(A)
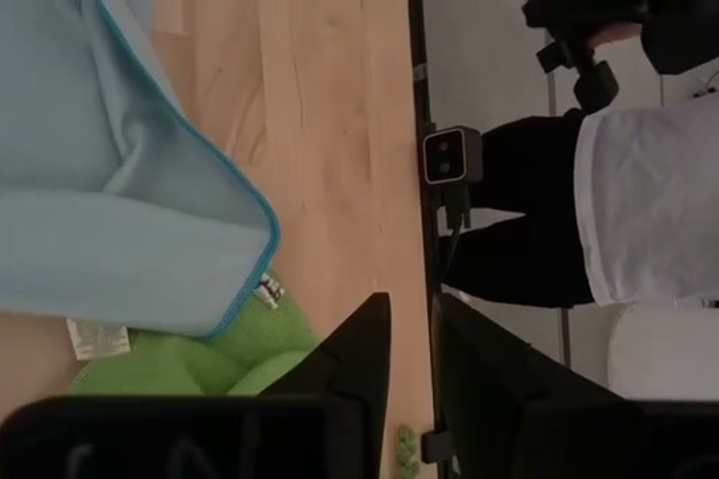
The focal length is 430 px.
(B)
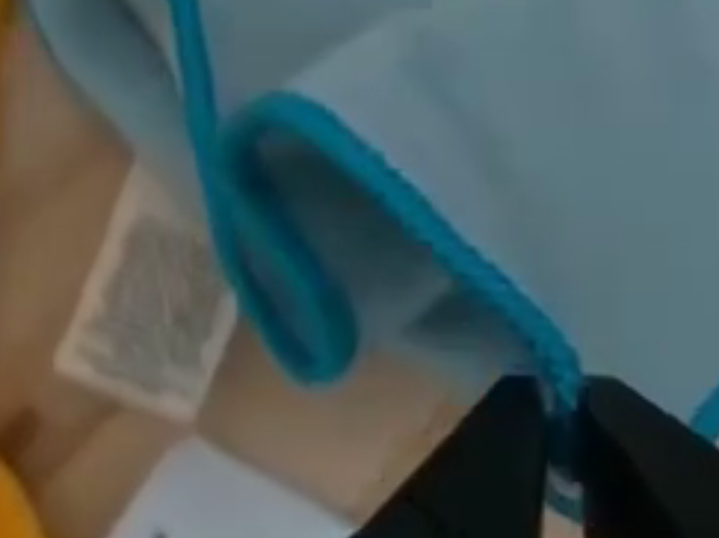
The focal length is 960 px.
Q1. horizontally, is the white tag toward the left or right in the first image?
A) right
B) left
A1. B

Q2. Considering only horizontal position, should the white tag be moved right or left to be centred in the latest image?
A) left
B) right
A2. B

